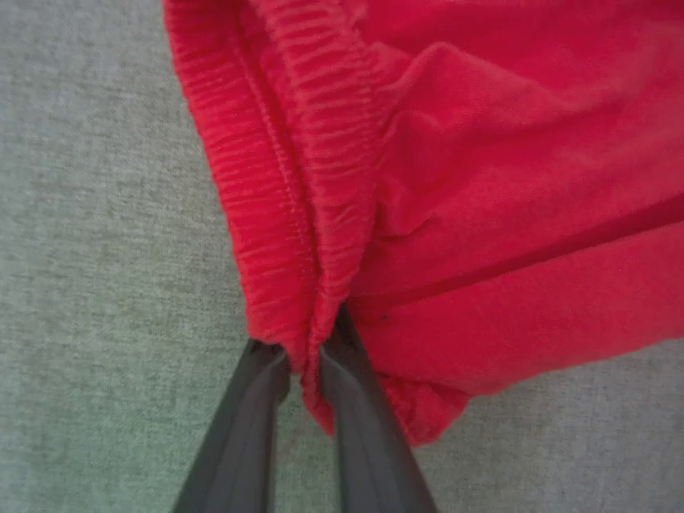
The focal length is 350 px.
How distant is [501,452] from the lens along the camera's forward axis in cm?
11.2

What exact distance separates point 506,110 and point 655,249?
63mm

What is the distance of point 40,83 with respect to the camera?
0.278 ft

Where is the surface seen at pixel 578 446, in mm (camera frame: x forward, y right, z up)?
(118, 77, -62)

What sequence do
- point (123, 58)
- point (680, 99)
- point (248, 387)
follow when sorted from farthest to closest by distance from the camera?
point (680, 99) → point (123, 58) → point (248, 387)

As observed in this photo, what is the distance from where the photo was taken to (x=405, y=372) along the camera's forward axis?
3.70 inches

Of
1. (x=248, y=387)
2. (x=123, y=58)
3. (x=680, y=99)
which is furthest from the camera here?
(x=680, y=99)

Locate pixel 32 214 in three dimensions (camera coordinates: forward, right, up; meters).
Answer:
(0.083, -0.079, 0.011)

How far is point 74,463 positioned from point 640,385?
17.4 centimetres

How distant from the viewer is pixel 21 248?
0.082m

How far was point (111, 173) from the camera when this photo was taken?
3.43 inches

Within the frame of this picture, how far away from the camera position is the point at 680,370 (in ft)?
0.416

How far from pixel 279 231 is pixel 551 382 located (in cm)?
9.8

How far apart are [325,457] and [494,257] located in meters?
0.073

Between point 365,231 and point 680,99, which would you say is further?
point 680,99

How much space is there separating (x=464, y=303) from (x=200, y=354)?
7.2 cm

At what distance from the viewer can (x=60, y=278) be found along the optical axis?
0.084 m

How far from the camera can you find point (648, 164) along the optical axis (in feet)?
0.350

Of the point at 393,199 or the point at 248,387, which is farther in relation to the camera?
the point at 393,199

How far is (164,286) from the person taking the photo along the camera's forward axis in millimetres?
89

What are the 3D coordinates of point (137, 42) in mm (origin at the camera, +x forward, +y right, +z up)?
(90, -56, 59)

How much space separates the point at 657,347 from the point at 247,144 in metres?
0.147
